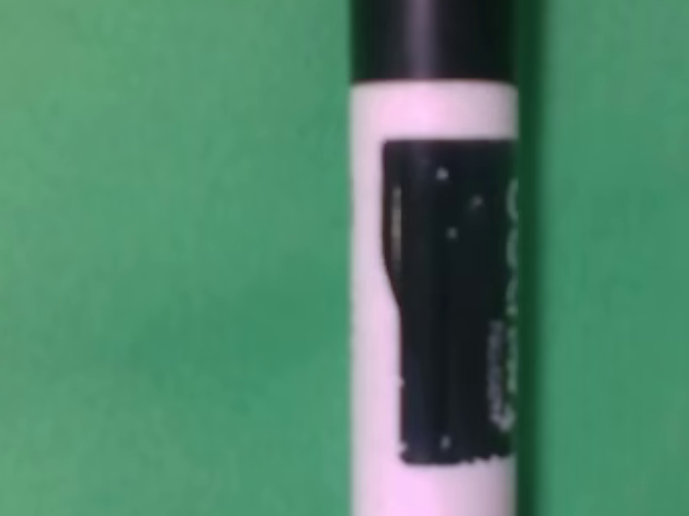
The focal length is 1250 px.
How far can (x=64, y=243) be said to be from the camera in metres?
0.120

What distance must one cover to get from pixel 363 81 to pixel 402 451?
3.2 centimetres

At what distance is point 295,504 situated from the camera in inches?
4.83

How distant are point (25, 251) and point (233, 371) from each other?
0.074ft

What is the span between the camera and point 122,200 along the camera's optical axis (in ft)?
0.396

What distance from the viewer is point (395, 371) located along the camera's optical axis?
0.105 meters

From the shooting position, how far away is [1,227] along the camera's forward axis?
0.394ft

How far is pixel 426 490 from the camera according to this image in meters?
0.105

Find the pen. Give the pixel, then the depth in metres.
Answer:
[432, 332], 0.104 metres

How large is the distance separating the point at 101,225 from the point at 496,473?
0.146 feet

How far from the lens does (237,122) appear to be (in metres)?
0.121

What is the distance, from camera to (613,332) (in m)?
0.122

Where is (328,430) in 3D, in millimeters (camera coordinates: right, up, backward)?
(-2, -17, -122)

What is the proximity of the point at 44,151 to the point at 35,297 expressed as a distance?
0.045 ft

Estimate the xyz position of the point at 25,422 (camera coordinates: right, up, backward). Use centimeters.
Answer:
(-3.1, -1.6, -12.1)
